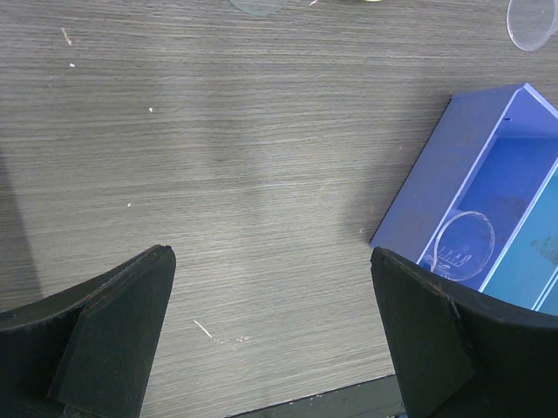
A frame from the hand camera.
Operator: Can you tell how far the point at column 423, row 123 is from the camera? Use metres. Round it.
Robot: 0.32 metres
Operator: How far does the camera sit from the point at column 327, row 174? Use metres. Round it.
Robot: 0.30 metres
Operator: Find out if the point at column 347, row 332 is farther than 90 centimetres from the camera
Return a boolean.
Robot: False
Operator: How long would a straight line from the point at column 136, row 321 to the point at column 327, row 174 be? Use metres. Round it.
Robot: 0.22 metres
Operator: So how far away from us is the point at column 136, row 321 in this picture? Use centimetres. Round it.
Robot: 11 centimetres
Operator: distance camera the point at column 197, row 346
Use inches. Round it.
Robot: 12 inches
